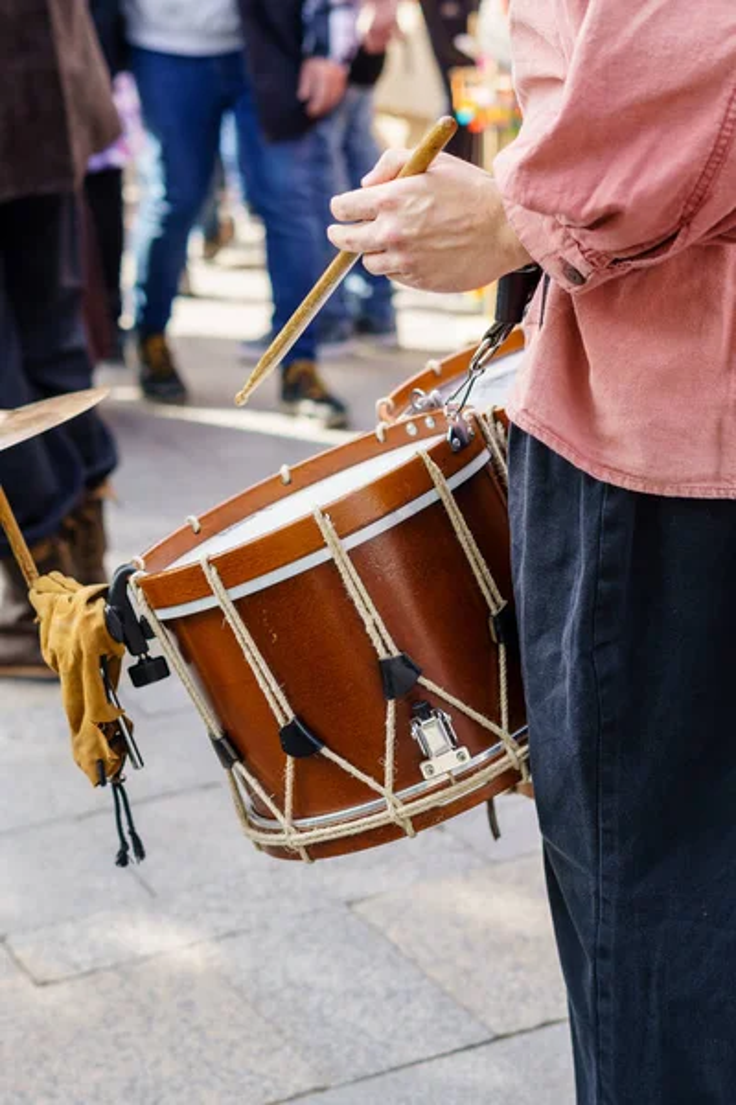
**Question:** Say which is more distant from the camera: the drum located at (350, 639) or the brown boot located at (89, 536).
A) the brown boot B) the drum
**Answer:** A) the brown boot

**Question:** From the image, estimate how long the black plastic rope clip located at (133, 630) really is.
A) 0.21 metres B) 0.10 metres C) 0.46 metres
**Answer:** B) 0.10 metres

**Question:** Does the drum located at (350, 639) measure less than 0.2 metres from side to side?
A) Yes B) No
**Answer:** B) No

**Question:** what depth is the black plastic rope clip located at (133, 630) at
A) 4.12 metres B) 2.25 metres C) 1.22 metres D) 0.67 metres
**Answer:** B) 2.25 metres

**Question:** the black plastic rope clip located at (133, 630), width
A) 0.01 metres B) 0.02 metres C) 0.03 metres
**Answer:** C) 0.03 metres

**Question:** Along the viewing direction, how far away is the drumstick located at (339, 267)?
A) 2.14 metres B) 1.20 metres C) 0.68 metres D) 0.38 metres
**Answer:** A) 2.14 metres

